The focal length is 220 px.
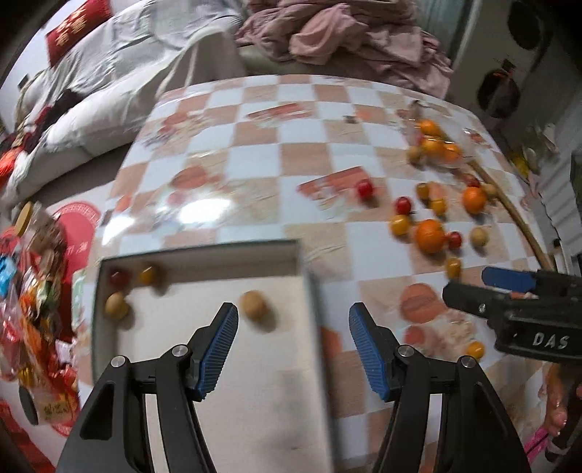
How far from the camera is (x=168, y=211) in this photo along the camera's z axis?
0.757ft

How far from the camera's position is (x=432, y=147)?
248mm

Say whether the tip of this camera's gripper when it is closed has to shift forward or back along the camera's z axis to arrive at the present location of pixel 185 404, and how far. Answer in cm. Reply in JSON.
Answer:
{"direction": "back", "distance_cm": 8.1}

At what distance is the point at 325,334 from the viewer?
0.600ft

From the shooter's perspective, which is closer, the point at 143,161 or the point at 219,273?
the point at 219,273

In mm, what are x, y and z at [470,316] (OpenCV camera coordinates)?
(198, 76, 185)

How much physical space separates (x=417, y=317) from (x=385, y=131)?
0.279 metres

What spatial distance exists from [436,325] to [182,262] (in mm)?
256

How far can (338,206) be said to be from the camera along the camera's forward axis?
236 millimetres

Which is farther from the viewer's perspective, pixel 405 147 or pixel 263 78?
pixel 263 78

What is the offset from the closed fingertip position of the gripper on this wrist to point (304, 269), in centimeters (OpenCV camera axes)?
(0.9, -1.8, 4.7)

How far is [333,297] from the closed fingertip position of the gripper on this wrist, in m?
0.076

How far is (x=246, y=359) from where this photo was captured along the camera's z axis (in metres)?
0.168

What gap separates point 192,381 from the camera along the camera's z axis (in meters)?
0.063

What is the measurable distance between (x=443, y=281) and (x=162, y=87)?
3.595 feet

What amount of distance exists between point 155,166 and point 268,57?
2.361 feet

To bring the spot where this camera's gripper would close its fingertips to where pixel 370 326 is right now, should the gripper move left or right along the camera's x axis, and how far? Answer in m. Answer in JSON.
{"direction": "right", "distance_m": 0.035}

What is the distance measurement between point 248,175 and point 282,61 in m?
0.730

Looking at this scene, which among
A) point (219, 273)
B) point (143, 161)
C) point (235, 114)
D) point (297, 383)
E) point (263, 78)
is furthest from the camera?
point (263, 78)

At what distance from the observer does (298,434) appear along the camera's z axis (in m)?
0.140

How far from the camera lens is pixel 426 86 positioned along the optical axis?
56.6 centimetres

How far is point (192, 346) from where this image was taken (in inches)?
3.11

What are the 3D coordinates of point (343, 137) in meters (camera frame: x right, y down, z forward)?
(0.072, -0.158, 0.287)

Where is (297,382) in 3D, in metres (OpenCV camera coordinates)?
(0.004, 0.110, 0.161)

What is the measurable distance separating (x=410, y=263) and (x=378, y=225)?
2.08 inches

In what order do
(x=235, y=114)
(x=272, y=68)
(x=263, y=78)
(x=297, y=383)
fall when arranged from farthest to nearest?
(x=272, y=68) > (x=263, y=78) > (x=235, y=114) > (x=297, y=383)
